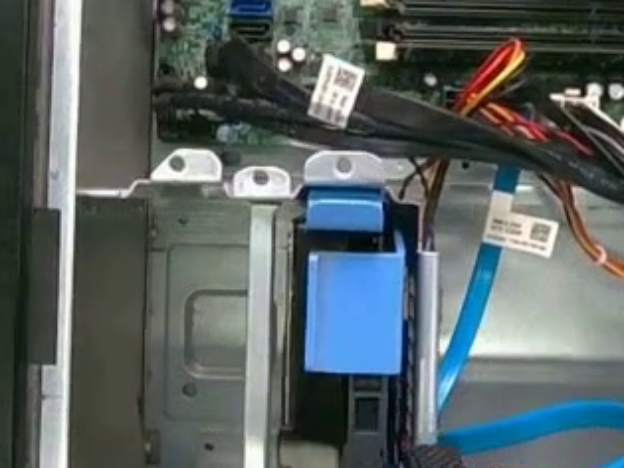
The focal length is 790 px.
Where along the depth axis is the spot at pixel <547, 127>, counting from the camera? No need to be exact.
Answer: 0.25 m or so.
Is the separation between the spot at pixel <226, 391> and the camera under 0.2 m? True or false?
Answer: False
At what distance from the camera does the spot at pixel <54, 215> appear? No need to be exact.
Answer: 0.16 m or so.
